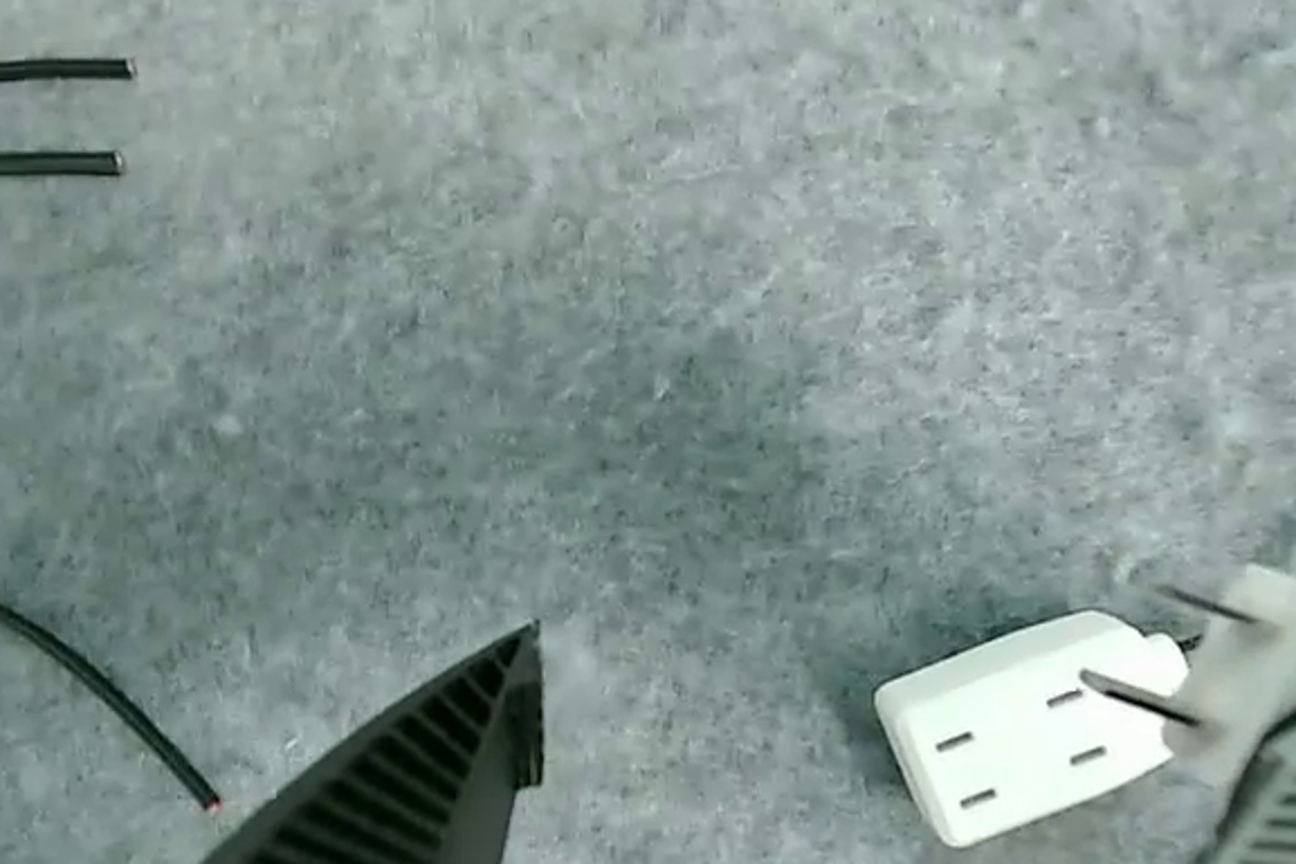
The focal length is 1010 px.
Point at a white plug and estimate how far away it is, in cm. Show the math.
Location: (1000, 741)
Endpoints: (1011, 633), (1077, 805)
Size in pixels = sqrt((1077 - 1011)^2 + (805 - 633)^2) = 184 px
Actual size: about 3.3 cm
Distance = focal length * actual size / size in pixels = 1010 * 3.3 / 184 = 18.1 cm
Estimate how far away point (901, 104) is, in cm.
21.3
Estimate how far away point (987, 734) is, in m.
0.189
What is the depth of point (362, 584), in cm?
22.4
